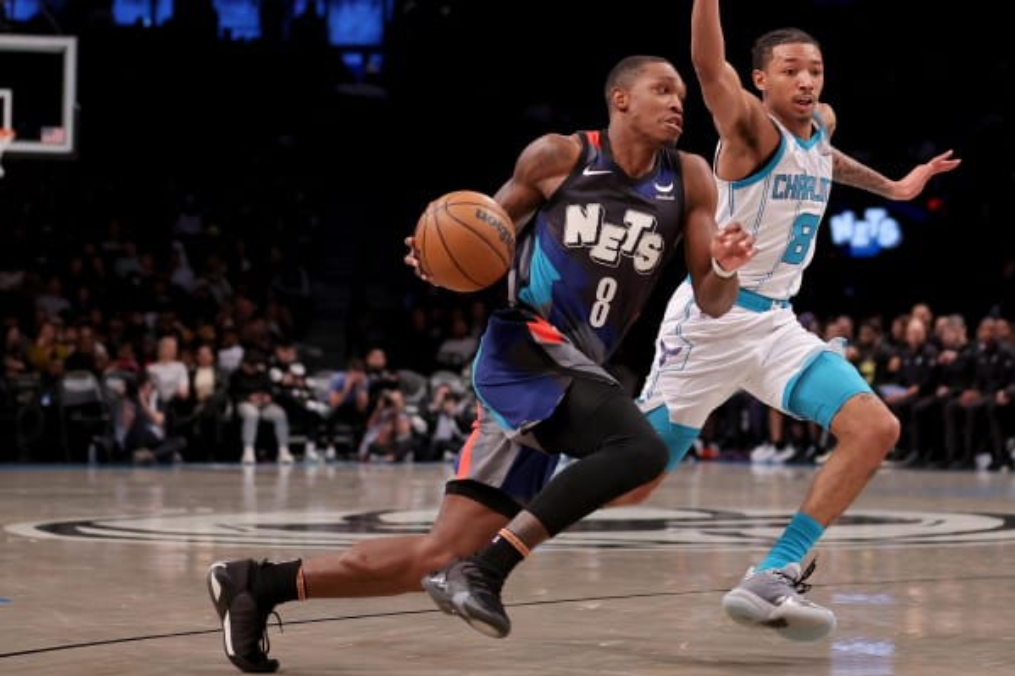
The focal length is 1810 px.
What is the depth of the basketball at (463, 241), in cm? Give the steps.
Edge pixels: (410, 242), (515, 242)
Physical size: about 30.4 cm
Size in the image = 515 - 410 = 105 px
Distance from the camera = focal length * physical size / size in the image = 1810 * 30.4 / 105 = 524.0 cm
